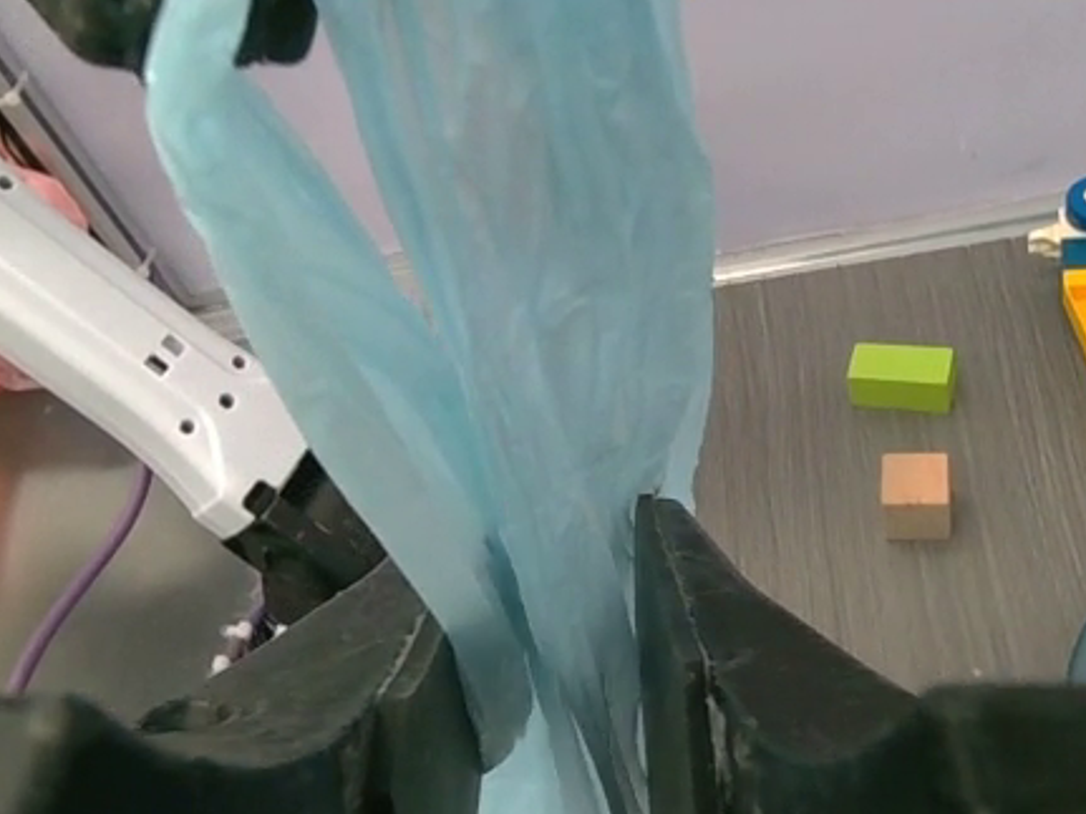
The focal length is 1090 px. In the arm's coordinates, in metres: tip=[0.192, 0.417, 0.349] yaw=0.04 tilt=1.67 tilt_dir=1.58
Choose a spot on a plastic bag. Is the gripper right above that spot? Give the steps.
Plastic bag: at (497, 417)
Going straight down, the gripper lands: below the picture
Gap right in the picture ≈ 0.004 m
Gap up in the picture ≈ -0.019 m, after correcting for the viewing angle (in raw pixels, the point is above the landing spot)
Picture right, in the arm's axes = (cos(yaw), sin(yaw)) = (cos(0.04), sin(0.04)) = (0.999, 0.040)
Picture up, in the arm's axes = (-sin(yaw), cos(yaw)) = (-0.040, 0.999)
Move = gap right × picture right + gap up × picture up = 0.004 × (0.999, 0.040) + (-0.019) × (-0.040, 0.999) = (0.005, -0.019) m
New position = tip + move = (0.192, 0.417) + (0.005, -0.019) = (0.197, 0.398) m
Distance to move = √(0.005² + (-0.019)²) = 0.01965 m
Lined up (within 0.02 m)? 0.01965 < 0.02, so yes
